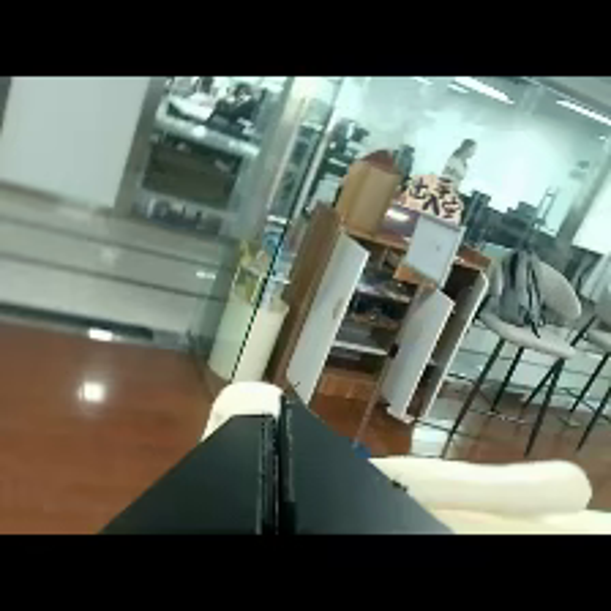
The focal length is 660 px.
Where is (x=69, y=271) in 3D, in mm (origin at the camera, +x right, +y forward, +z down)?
(-823, 2511, -171)

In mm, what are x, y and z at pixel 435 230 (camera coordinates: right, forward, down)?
(497, 2163, -282)

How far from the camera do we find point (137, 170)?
2463mm

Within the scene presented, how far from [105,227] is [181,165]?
37.7 centimetres

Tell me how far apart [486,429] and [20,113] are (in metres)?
2.339

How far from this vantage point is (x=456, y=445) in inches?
108.21

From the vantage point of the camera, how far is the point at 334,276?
239.9 cm

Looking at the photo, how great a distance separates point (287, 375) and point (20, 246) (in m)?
1.115

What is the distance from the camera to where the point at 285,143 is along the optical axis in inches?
99.29

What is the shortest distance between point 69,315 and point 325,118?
125.2cm

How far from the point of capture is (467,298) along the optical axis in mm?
2693

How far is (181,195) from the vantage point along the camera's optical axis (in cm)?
253.9

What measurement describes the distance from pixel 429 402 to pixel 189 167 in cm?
138.5

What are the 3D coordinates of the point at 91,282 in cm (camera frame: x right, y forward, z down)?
(-75.0, 254.8, -13.1)

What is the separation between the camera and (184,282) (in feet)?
8.733

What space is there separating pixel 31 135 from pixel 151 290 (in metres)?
0.722

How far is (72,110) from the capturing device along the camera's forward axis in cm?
233.0

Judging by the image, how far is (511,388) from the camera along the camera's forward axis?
3311mm
